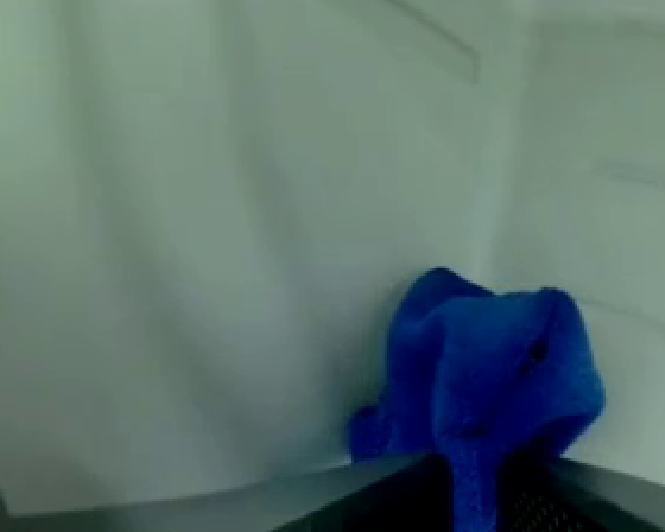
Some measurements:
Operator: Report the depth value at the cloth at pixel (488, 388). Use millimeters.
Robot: Somewhere near 88 mm.
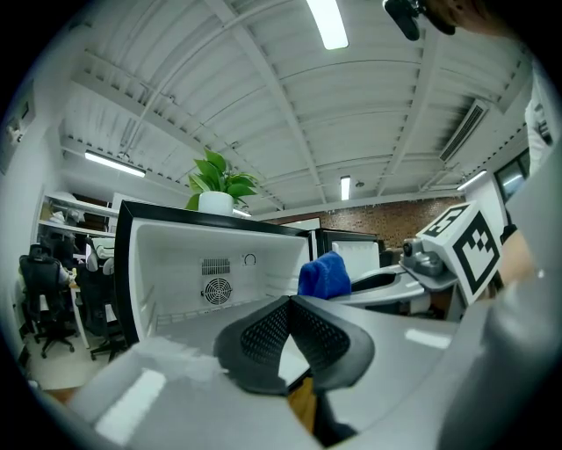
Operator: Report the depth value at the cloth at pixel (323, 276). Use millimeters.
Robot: Somewhere near 123 mm.
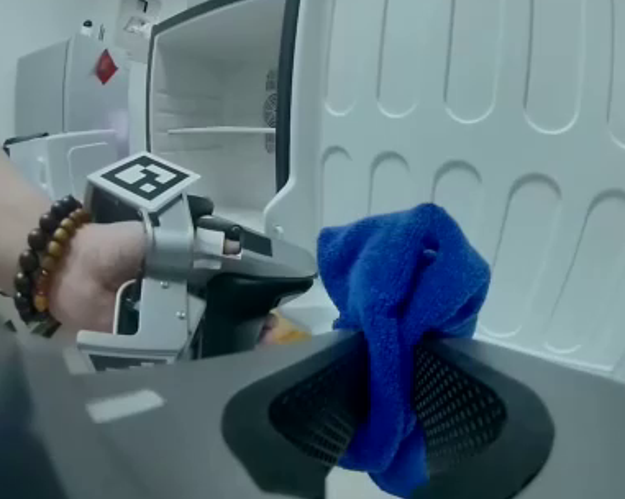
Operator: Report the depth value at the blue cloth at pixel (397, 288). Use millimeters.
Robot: Somewhere near 88 mm.
